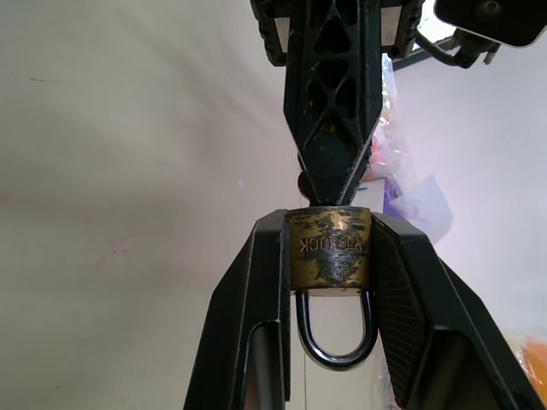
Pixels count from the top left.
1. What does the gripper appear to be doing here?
It seems to be gripping a padlock, perhaps to pick it up or move it.
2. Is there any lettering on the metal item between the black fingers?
Yes, there is.
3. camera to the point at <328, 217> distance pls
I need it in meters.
0.089
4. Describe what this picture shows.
Black gripper fingers hold a worn brass padlock with a dark U-shaped shackle above a pale surface, with some plastic-wrapped items off to the right.
